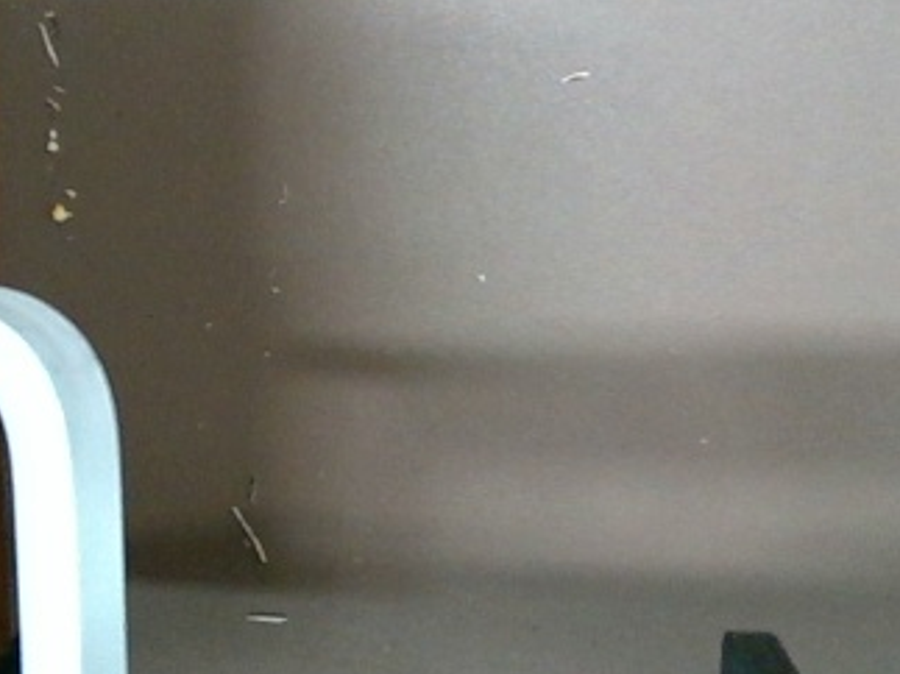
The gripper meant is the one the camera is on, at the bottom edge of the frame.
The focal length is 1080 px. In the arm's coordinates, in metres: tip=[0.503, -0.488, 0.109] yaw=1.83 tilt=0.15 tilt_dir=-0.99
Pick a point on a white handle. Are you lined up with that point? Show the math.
White handle: pixel (15, 346)
Where the gripper would land: (497, 429)
Error right in the image ≈ -0.036 m
Error up in the image ≈ 0.057 m
Image right, in the arm's axes = (cos(yaw), sin(yaw)) = (cos(1.83), sin(1.83)) = (-0.256, 0.967)
Image up, in the arm's axes = (-sin(yaw), cos(yaw)) = (-0.967, -0.256)
Move = error right × image right + error up × image up = -0.036 × (-0.256, 0.967) + 0.057 × (-0.967, -0.256) = (-0.046, -0.049) m
Target = tip + move = (0.503, -0.488) + (-0.046, -0.049) = (0.457, -0.537) m
Distance to move = √((-0.046)² + (-0.049)²) = 0.067 m
Lined up (within 0.02 m)? 0.067 ≥ 0.02, so no
